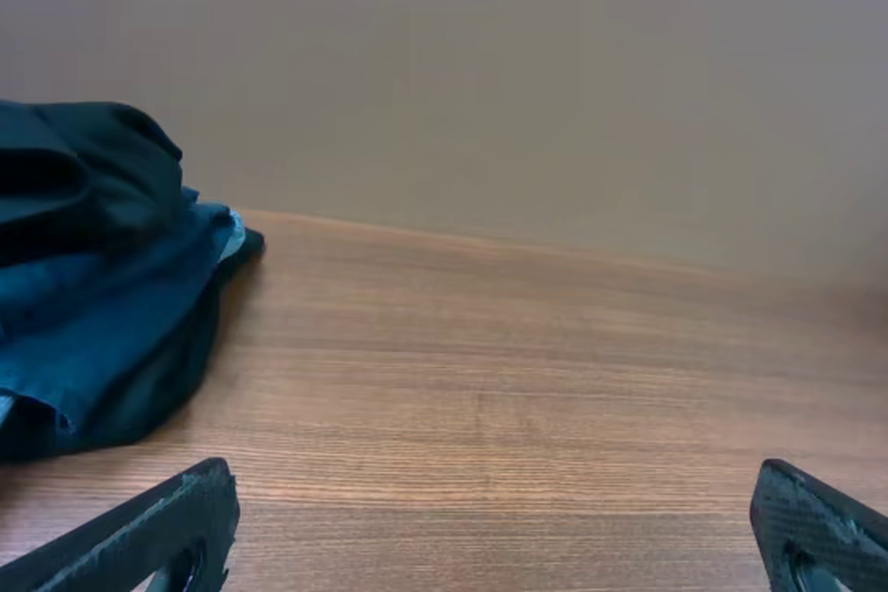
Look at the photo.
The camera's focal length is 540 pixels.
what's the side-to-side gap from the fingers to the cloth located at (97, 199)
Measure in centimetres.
For the cloth located at (97, 199): 21.6 centimeters left.
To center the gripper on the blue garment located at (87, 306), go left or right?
left
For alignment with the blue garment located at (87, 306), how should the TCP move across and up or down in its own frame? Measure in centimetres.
Go 22.7 centimeters left and 6.1 centimeters down.
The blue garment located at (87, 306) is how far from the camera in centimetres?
The depth is 29.2 centimeters.
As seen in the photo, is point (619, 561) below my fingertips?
Yes.
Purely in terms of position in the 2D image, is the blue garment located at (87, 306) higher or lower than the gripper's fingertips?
The blue garment located at (87, 306) is higher in the 2D image.
